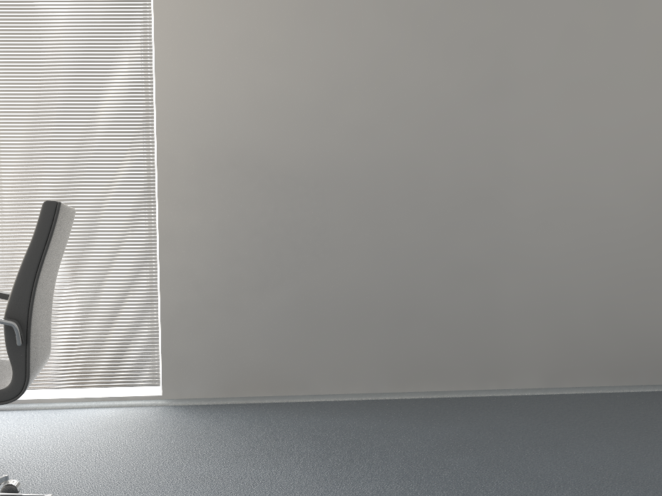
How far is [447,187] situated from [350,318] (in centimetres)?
92

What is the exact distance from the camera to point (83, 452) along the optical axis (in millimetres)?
2740

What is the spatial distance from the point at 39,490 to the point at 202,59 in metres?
2.31

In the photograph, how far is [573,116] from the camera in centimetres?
363

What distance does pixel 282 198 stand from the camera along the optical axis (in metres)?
3.54

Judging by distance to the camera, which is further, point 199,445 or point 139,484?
point 199,445

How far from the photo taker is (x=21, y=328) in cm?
184

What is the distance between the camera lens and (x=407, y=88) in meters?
3.57

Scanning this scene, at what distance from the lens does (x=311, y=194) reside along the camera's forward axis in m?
3.55

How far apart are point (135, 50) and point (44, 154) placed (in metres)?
0.78

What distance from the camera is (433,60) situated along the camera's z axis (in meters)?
3.58

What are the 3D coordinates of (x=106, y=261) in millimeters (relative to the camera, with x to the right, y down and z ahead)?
(-1274, 79, 3561)

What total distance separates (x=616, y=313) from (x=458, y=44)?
5.85 feet

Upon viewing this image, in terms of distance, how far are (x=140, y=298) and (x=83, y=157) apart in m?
0.86

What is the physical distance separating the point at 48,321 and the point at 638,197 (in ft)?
10.4

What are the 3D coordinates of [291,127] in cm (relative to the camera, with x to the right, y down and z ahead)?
(-22, -68, 354)

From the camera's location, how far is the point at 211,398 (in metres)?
3.53

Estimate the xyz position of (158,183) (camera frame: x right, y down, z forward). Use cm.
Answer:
(-96, -36, 350)

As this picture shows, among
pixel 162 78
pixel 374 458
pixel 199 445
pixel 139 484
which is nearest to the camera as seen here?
pixel 139 484

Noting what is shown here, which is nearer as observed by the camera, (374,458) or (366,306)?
(374,458)

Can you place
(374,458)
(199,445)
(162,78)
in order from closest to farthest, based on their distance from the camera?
(374,458) → (199,445) → (162,78)

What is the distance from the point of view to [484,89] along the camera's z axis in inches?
142

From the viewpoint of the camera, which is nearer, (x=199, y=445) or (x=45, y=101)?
(x=199, y=445)
